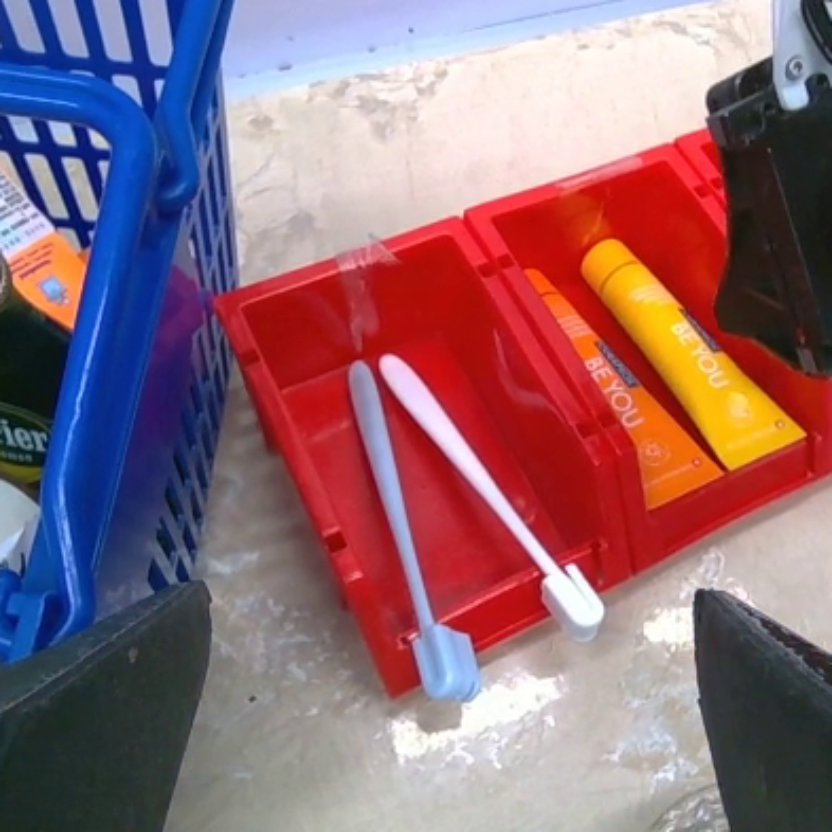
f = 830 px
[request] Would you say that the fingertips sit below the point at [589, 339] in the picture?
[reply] Yes.
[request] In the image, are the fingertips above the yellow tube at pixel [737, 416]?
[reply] No.
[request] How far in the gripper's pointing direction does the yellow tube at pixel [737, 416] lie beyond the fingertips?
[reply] 19.7 cm in the pointing direction.
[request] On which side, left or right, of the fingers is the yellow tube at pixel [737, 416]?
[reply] The yellow tube at pixel [737, 416]? right.
